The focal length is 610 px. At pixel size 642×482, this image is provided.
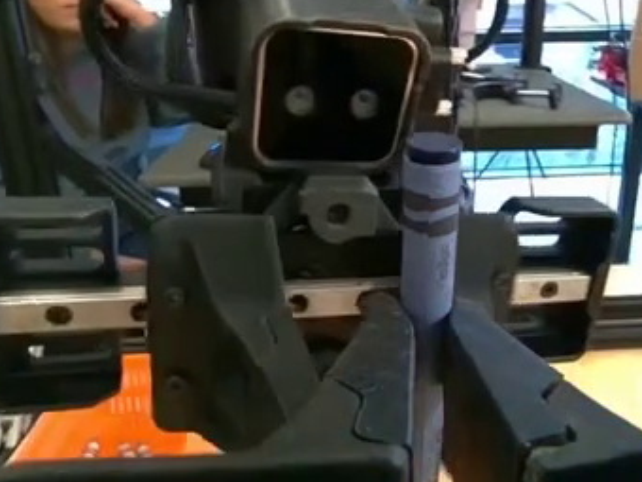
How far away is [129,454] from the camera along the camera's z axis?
1.654 ft

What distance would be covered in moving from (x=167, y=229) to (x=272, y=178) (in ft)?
0.154

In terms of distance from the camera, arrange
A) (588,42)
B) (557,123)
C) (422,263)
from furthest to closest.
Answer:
(588,42)
(557,123)
(422,263)

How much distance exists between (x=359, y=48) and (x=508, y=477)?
0.125 m

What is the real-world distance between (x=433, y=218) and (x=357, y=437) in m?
0.040

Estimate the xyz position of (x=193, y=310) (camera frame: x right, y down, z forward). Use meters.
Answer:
(-0.030, 0.016, 0.150)

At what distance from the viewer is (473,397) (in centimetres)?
7.6

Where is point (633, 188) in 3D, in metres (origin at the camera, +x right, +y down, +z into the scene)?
(1.293, -0.218, 2.405)

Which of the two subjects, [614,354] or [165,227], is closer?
[165,227]

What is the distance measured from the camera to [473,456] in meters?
0.078

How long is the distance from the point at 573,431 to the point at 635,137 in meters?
2.622

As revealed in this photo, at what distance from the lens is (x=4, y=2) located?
1.627 ft

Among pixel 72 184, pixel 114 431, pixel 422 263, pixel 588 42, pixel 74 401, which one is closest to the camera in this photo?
pixel 422 263

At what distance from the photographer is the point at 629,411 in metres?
0.503

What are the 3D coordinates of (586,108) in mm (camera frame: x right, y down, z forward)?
(432, -215, 950)

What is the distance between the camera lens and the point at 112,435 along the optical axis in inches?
20.64

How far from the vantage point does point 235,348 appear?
13.6 centimetres

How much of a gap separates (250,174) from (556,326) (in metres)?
0.117

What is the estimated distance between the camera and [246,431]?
13.7 centimetres

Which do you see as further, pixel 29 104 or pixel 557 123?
pixel 557 123

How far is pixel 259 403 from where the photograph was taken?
0.427 ft

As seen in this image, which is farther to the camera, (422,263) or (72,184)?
(72,184)

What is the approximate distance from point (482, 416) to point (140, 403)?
509 millimetres
